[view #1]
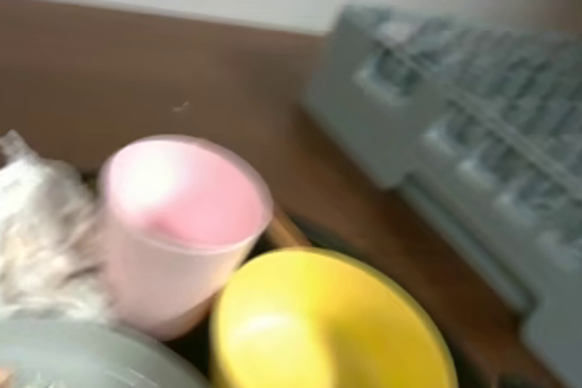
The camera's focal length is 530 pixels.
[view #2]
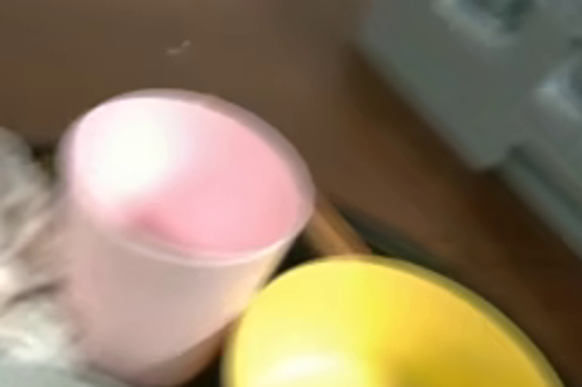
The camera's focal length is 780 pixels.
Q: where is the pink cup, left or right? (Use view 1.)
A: left
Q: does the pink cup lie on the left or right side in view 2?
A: left
